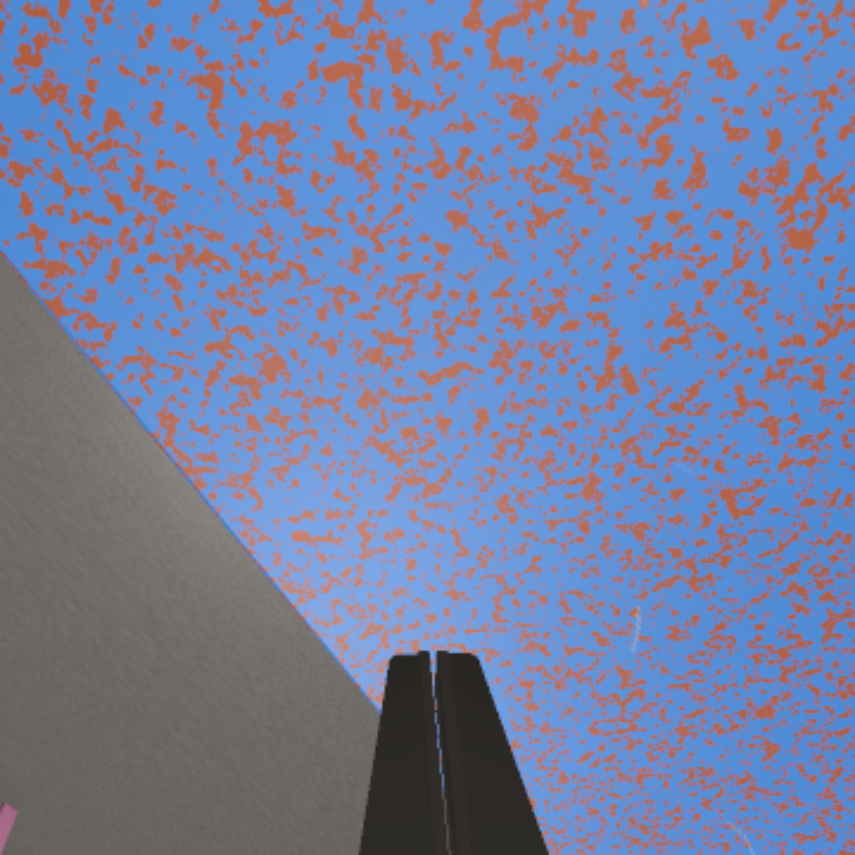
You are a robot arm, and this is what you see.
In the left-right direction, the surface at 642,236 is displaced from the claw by 28 mm to the right.
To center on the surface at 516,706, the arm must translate right.
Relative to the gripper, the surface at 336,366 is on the left.
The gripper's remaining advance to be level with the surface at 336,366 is 22 mm.
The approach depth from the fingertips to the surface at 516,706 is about 20 mm.
